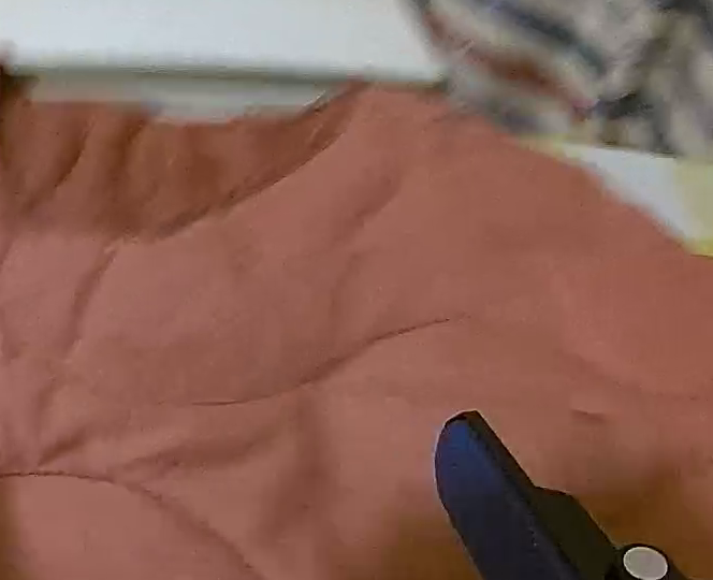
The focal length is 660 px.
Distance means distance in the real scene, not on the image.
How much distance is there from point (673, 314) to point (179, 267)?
0.151 m

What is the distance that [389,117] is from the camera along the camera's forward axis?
10.19 inches

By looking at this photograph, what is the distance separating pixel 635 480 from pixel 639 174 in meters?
0.211

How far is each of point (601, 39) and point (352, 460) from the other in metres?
0.614

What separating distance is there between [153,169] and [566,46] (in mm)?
589

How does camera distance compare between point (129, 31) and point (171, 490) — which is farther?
point (129, 31)

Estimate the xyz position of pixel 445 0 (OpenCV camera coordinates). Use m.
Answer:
(0.117, -0.323, 0.708)

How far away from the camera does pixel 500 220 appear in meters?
0.235

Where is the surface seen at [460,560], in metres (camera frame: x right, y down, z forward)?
(0.024, 0.054, 0.128)

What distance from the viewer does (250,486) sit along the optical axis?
0.129m

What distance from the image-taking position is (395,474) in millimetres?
138

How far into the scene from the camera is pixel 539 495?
94 millimetres

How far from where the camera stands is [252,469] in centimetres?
13.2

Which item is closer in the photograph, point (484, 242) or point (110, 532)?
point (110, 532)

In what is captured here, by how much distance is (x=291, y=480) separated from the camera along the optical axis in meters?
0.133

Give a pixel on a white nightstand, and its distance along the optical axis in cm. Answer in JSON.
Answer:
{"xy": [178, 15], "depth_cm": 61.8}

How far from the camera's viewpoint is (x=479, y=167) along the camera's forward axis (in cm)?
25.2

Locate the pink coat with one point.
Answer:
[137,349]

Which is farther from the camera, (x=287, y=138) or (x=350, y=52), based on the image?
(x=350, y=52)
